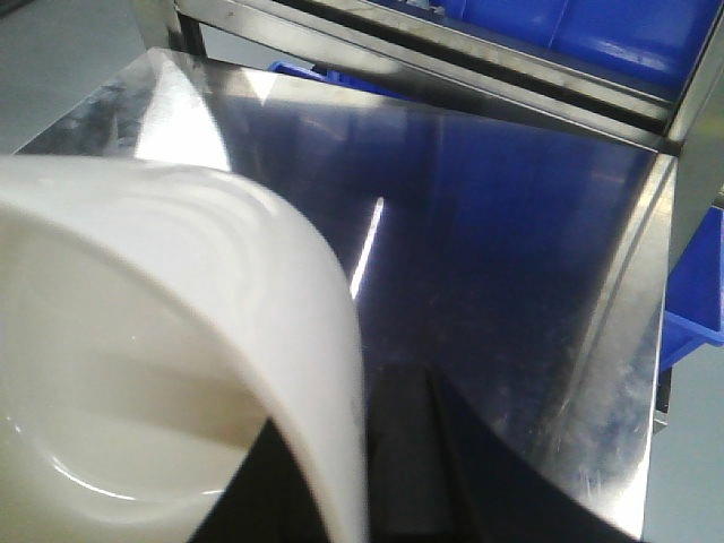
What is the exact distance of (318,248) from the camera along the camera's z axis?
0.395 feet

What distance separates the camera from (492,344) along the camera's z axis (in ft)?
1.270

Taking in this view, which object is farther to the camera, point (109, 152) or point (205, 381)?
point (109, 152)

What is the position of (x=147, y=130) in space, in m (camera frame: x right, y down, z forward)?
(-0.214, -0.122, 0.561)

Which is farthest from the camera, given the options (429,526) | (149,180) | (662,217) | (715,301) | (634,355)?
(715,301)

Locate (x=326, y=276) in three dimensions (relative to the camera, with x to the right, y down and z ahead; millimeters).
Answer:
(-7, 5, 114)

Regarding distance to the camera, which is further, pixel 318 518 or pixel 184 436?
pixel 184 436

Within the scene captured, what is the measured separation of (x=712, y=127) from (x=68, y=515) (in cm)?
59.1

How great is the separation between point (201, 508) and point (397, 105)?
0.494 metres

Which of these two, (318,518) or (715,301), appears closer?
(318,518)

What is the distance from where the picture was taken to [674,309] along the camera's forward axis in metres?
1.067

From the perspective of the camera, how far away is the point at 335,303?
0.112 metres

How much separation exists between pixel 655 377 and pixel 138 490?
0.345 m

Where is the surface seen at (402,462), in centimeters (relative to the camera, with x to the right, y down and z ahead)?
(0.6, 3.1, 8.4)

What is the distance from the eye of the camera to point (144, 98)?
0.598 meters

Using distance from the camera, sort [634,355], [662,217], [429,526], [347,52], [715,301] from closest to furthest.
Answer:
[429,526] → [634,355] → [662,217] → [347,52] → [715,301]

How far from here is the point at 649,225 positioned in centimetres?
47.5

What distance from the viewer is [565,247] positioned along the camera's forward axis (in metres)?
0.452

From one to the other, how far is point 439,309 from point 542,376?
0.272ft

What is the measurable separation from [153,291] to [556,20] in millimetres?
605

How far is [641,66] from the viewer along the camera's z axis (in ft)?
1.907

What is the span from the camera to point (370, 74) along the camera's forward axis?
2.142ft

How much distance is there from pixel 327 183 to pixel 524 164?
185 mm
